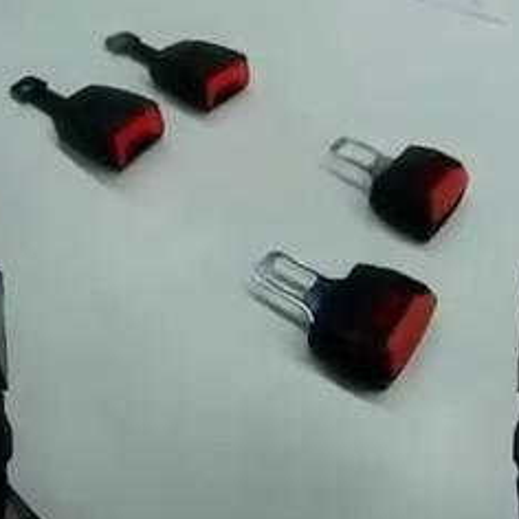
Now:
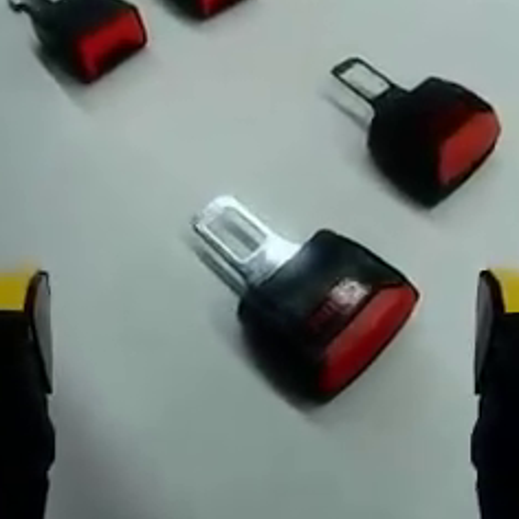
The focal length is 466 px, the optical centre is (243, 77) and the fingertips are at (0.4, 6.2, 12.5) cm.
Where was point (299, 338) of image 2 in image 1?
[366, 339]
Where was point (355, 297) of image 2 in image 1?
[398, 305]
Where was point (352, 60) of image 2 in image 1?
[344, 138]
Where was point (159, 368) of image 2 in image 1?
[248, 389]
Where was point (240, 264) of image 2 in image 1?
[298, 300]
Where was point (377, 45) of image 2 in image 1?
[357, 124]
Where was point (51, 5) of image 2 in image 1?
[64, 100]
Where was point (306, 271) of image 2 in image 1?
[357, 293]
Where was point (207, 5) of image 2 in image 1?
[211, 99]
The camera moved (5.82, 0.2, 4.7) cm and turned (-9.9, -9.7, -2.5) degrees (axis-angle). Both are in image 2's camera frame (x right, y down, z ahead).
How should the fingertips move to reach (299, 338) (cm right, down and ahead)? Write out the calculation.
In image 1: (366, 339)
Lens distortion: too large to triangulate
Depth ≈ 12.6 cm
Right of the camera ≈ 1.7 cm
Down from the camera ≈ 8.0 cm
From the fingertips = (right, down, depth) - fingertips = (1.7, 8.0, 12.6) - (0.4, 6.2, 12.5) = (1.3, 1.8, 0.1) cm
Between the fingers? no
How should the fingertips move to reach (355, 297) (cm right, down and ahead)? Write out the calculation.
In image 1: (398, 305)
Lens distortion: too large to triangulate
Depth ≈ 13.3 cm
Right of the camera ≈ 3.5 cm
Down from the camera ≈ 7.0 cm
From the fingertips = (right, down, depth) - fingertips = (3.5, 7.0, 13.3) - (0.4, 6.2, 12.5) = (3.1, 0.8, 0.8) cm
Between the fingers? maybe
